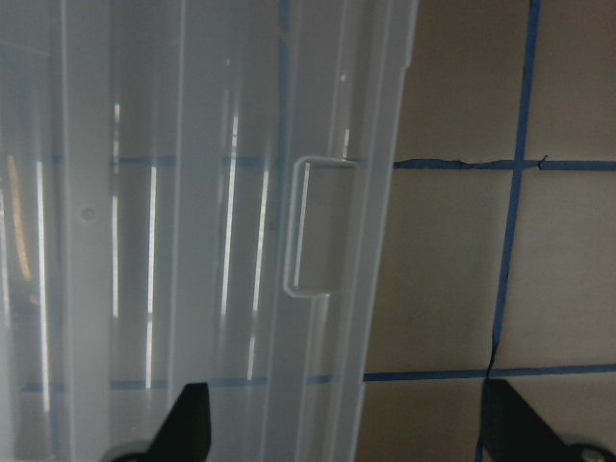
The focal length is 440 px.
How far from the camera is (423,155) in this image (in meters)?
0.447

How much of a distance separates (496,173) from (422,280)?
13.5cm

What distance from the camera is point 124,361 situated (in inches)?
18.47

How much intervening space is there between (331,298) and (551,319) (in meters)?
0.254

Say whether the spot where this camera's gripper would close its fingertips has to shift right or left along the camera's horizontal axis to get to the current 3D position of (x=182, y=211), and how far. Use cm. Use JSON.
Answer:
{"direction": "left", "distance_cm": 14.0}

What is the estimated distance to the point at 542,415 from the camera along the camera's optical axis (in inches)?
20.91

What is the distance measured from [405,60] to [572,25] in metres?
0.168

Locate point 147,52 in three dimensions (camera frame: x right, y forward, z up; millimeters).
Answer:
(-151, 404, 160)

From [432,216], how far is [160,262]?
0.282m

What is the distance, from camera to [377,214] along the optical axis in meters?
0.457

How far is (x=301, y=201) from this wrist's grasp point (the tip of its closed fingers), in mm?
301

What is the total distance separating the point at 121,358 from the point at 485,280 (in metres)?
0.398

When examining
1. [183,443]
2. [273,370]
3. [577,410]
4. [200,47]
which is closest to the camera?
[183,443]

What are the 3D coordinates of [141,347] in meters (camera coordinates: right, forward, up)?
(-0.182, 0.467, -0.126)

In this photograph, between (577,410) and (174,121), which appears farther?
(577,410)

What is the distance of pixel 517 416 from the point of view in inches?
4.76

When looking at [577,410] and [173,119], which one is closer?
[173,119]

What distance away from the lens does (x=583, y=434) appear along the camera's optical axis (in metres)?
0.543

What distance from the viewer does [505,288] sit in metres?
0.489

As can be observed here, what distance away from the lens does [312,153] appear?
0.437 m

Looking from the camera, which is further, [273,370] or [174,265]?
[273,370]

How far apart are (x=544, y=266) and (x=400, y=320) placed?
168 mm

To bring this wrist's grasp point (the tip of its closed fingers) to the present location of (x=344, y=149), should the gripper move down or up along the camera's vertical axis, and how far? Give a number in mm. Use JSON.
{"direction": "up", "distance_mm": 137}

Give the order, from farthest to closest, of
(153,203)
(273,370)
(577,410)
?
(577,410)
(273,370)
(153,203)

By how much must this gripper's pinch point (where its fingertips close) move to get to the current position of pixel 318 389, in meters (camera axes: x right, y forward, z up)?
(-0.006, 0.337, -0.120)

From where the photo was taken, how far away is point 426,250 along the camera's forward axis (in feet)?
1.544

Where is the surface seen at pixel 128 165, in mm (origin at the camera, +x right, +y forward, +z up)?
(-177, 424, 60)
